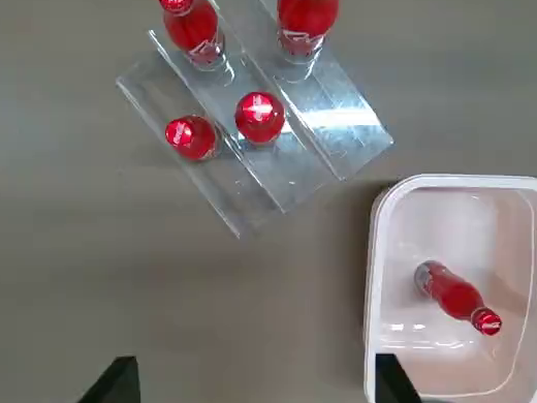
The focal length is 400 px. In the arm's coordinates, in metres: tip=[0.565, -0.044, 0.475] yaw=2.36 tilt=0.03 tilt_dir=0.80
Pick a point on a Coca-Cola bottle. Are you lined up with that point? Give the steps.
Coca-Cola bottle: at (455, 297)
Going straight down, the gripper lands at: (277, 210)
Offset right in the image ≈ 0.232 m
Offset up in the image ≈ -0.102 m
Image right, in the arm's axes = (cos(yaw), sin(yaw)) = (cos(2.36), sin(2.36)) = (-0.710, 0.704)
Image up, in the arm's axes = (-sin(yaw), cos(yaw)) = (-0.704, -0.710)
Move = offset right × image right + offset up × image up = 0.232 × (-0.710, 0.704) + (-0.102) × (-0.704, -0.710) = (-0.093, 0.236) m
New position = tip + move = (0.565, -0.044) + (-0.093, 0.236) = (0.472, 0.192) m
Distance to move = √((-0.093)² + 0.236²) = 0.254 m
Lined up (within 0.02 m)? 0.254 ≥ 0.02, so no
